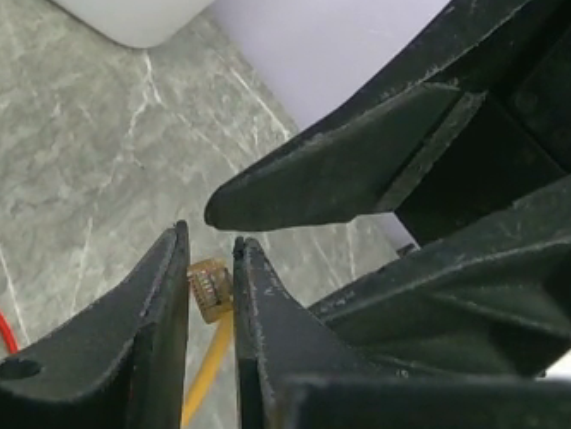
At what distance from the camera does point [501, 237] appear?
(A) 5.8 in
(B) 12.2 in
A
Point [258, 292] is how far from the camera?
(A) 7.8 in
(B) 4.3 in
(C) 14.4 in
B
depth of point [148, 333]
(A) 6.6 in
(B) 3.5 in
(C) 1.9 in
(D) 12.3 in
B
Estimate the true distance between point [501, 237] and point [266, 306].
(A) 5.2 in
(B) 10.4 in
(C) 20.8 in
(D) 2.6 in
D
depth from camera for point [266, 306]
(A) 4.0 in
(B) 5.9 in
A
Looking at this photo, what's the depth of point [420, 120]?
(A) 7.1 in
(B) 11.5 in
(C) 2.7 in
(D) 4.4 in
A
